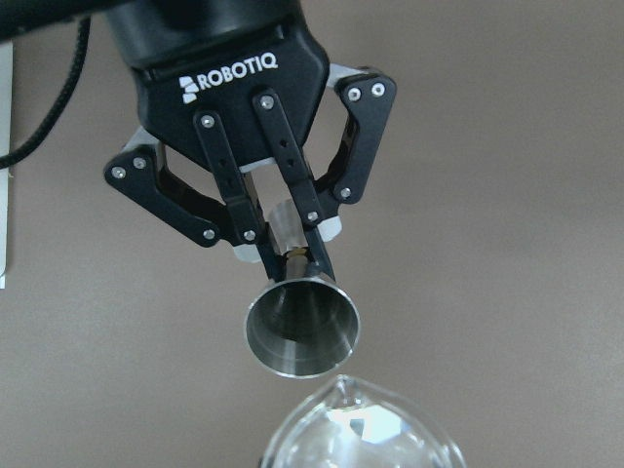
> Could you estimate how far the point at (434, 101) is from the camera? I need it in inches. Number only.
14.3
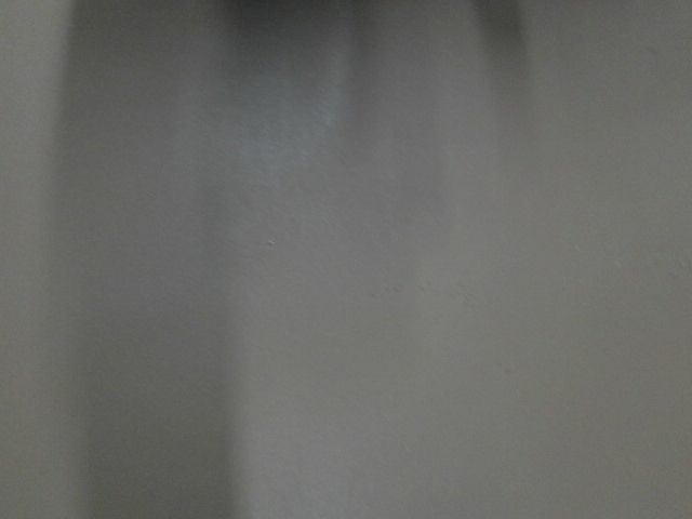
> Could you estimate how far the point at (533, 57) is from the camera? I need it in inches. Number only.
15.1
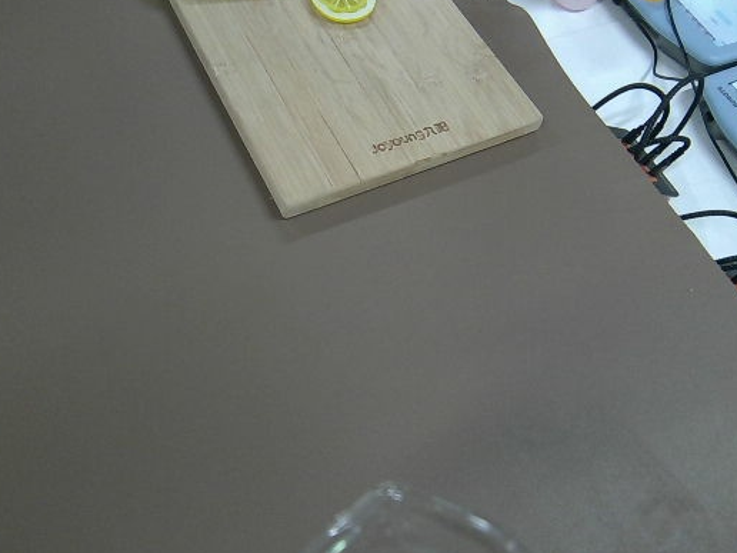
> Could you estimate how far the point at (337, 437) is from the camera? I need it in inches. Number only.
16.7
